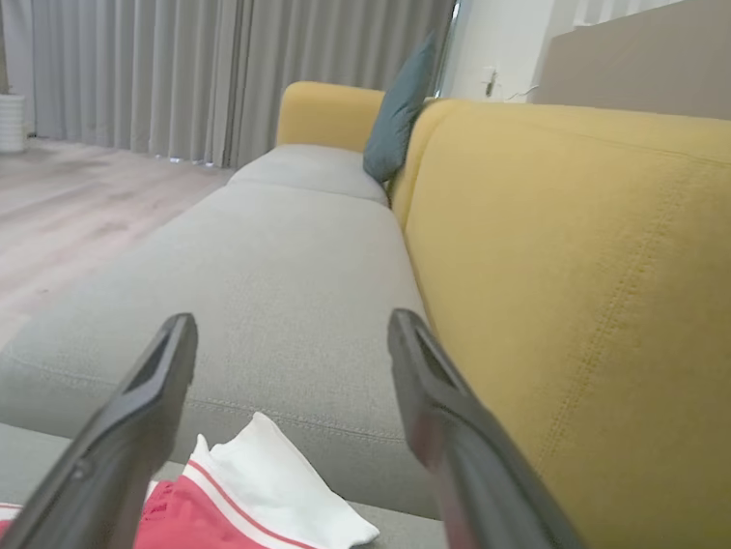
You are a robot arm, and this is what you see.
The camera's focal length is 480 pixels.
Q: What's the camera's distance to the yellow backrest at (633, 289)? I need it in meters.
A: 0.40
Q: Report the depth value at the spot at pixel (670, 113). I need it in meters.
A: 0.90
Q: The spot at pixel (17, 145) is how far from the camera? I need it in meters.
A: 2.80
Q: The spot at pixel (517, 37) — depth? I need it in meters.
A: 1.83
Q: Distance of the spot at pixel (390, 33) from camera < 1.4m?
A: no
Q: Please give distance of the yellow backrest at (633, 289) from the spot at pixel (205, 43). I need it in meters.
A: 3.58
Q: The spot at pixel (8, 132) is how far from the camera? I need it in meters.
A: 2.72
